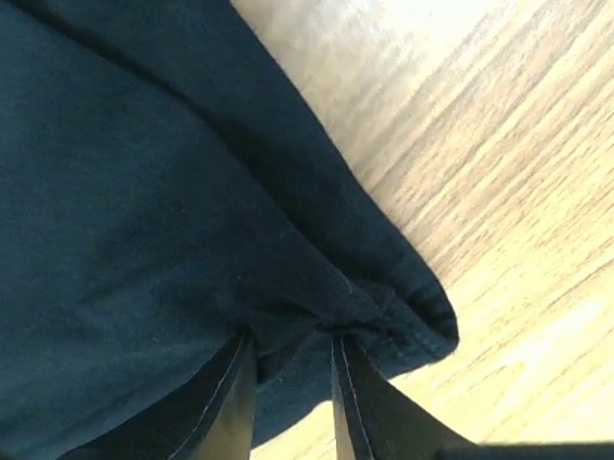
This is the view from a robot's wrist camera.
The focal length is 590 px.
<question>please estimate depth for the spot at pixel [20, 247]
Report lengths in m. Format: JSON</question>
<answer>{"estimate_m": 0.137}</answer>
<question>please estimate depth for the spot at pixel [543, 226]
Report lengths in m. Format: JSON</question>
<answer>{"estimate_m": 0.154}</answer>
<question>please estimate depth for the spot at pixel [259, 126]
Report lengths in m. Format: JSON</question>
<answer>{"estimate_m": 0.127}</answer>
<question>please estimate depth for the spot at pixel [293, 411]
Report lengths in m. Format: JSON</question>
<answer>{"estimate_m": 0.177}</answer>
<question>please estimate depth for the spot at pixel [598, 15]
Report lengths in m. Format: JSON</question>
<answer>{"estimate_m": 0.124}</answer>
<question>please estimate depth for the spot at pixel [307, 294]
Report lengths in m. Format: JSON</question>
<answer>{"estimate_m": 0.149}</answer>
